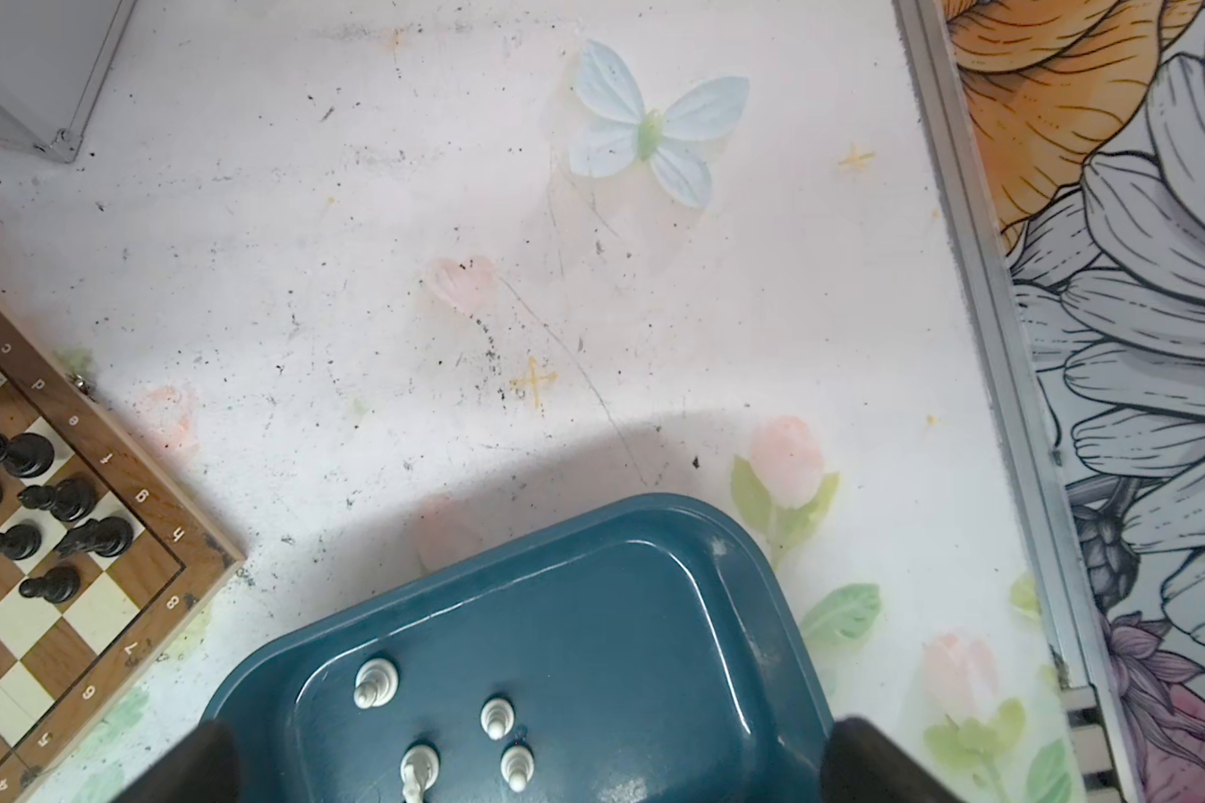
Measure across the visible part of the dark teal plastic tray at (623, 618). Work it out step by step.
Real size ≈ 24.1 cm
Edge pixels: (210, 704), (825, 704)
Size in pixels = 825 - 210 = 615 px
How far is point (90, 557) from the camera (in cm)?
28.8
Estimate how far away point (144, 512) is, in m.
0.29
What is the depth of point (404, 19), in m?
0.36
